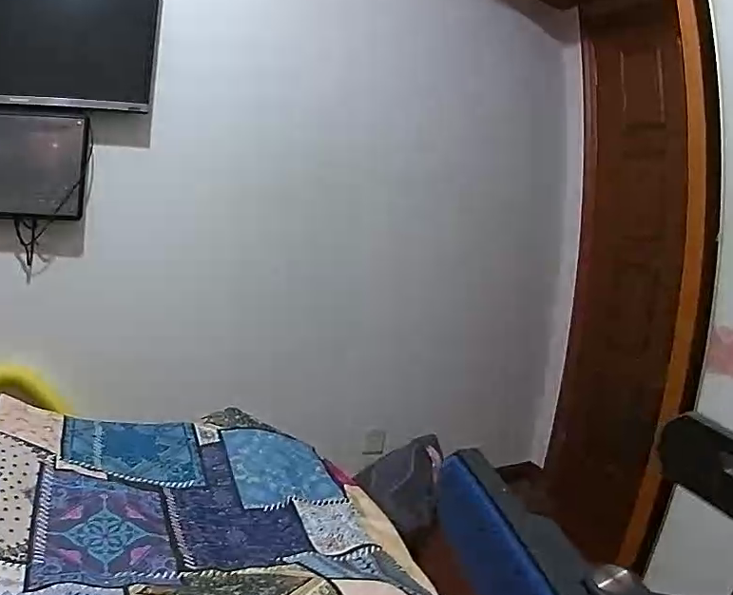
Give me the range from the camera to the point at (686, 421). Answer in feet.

0.5

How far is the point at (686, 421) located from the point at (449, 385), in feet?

6.8

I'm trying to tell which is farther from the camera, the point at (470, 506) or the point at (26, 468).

point at (26, 468)

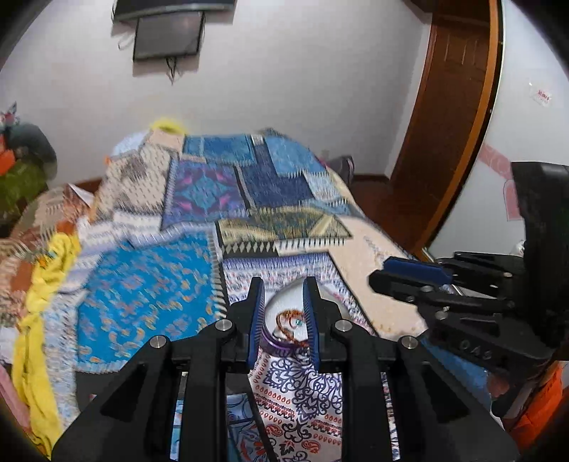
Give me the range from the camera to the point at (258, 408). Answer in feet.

0.5

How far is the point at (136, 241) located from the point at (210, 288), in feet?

0.7

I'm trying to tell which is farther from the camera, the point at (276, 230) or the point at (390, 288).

point at (276, 230)

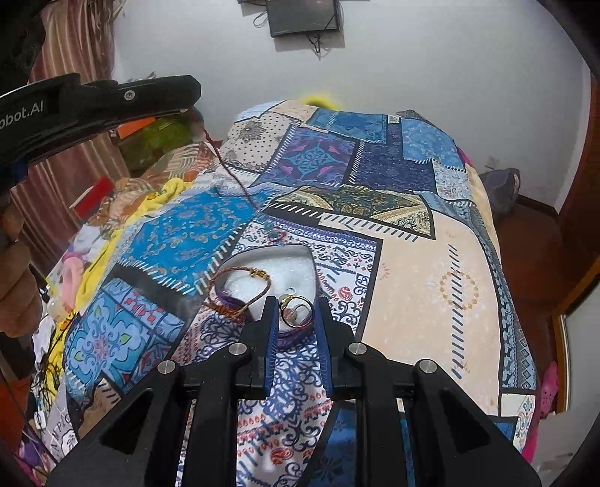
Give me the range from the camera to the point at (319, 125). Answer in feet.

2.1

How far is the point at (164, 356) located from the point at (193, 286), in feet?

0.3

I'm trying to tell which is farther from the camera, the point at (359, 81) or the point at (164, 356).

point at (359, 81)

